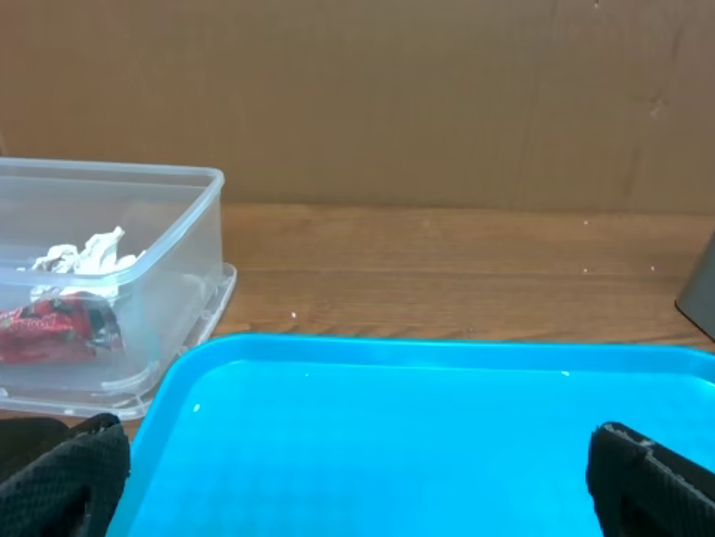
Operator: Relative to the camera, is the point at (495, 481) farther off than the point at (477, 84)? Reply YES or NO.
Robot: NO
Operator: I want to know how far the point at (58, 248) is from the camera.
Robot: about 15.7 in
Operator: What's the z-distance of the point at (310, 313) from the camera?
Robot: about 16.3 in
Operator: Depth of the point at (693, 248) minus depth of the point at (636, 373)?
Robot: about 7.2 in
Operator: In the actual world, the point at (693, 248) is how far from the point at (636, 373)?
Robot: about 10.6 in
